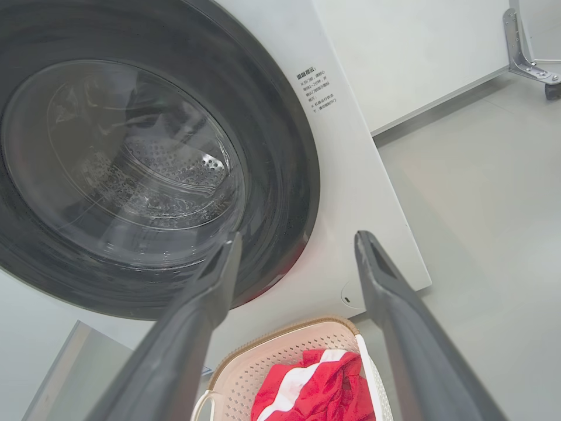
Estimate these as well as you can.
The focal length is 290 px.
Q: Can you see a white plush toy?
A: No.
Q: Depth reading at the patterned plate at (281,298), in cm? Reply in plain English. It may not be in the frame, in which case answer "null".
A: null
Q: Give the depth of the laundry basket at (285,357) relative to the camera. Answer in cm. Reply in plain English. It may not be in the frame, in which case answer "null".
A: The camera is 49.9 centimetres from the laundry basket at (285,357).
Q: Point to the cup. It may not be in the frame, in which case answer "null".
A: null
